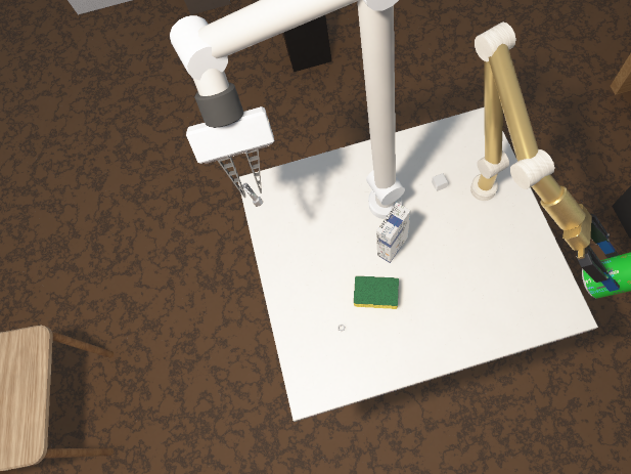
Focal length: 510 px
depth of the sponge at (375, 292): 1.25 m
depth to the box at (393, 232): 1.16 m
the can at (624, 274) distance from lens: 0.97 m
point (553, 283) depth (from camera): 1.24 m
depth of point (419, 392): 1.99 m
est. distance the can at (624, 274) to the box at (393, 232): 0.48 m
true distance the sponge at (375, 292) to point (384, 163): 0.33 m
